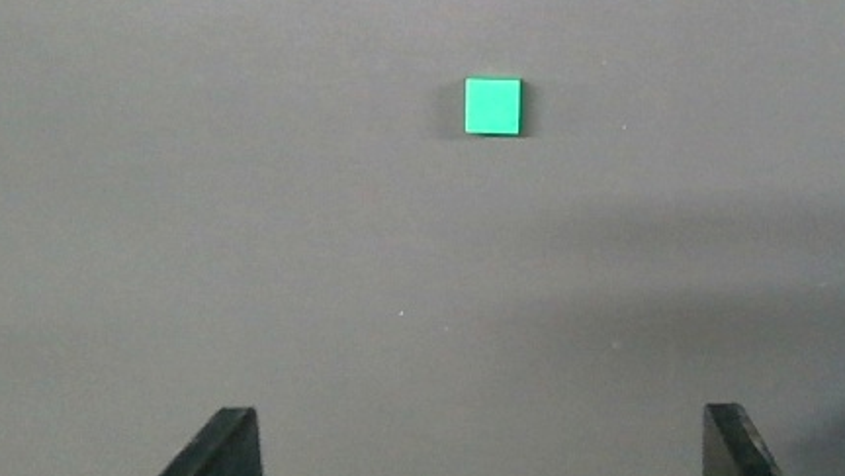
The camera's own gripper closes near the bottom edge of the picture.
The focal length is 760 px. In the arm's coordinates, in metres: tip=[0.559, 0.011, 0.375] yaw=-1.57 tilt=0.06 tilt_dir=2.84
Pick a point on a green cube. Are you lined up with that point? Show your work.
Green cube: pixel (493, 100)
Where the gripper would land: (527, 179)
Gap right in the image ≈ -0.020 m
Gap up in the image ≈ 0.058 m
Image right, in the arm's axes = (cos(yaw), sin(yaw)) = (cos(-1.57), sin(-1.57)) = (0.001, -1.000)
Image up, in the arm's axes = (-sin(yaw), cos(yaw)) = (1.000, 0.001)
Move = gap right × image right + gap up × image up = -0.020 × (0.001, -1.000) + 0.058 × (1.000, 0.001) = (0.058, 0.020) m
New position = tip + move = (0.559, 0.011) + (0.058, 0.020) = (0.617, 0.031) m
Distance to move = √(0.058² + 0.020²) = 0.061 m
Lined up (within 0.02 m)? 0.061 ≥ 0.02, so no
